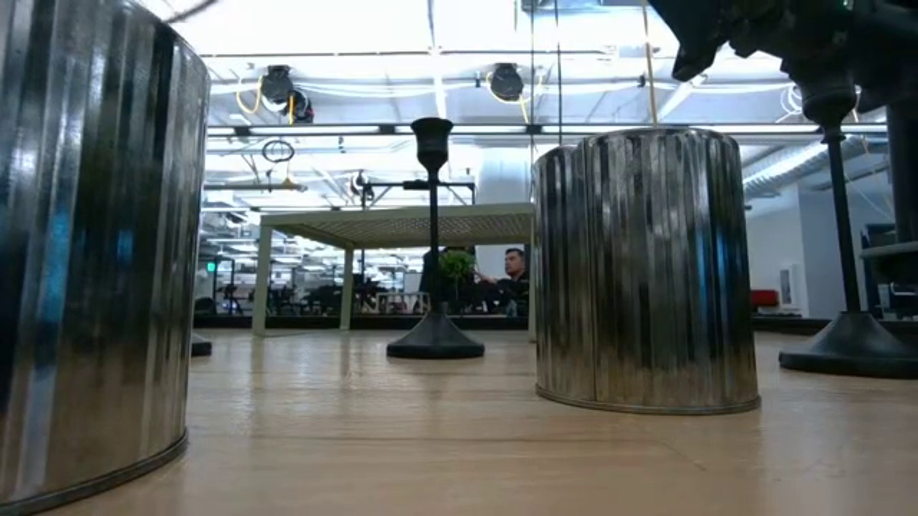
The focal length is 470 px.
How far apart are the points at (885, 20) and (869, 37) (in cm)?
1.4
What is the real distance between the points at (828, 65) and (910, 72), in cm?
5.2
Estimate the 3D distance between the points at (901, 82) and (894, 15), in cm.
4.8
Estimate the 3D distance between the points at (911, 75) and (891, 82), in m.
0.01
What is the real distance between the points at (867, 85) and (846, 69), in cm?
2.6
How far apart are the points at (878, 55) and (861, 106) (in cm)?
4.1
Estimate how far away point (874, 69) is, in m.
0.35
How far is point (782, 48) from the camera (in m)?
0.36
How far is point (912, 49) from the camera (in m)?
0.34
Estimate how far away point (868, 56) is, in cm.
34.7
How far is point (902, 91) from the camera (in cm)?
34.4
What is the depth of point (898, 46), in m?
0.34
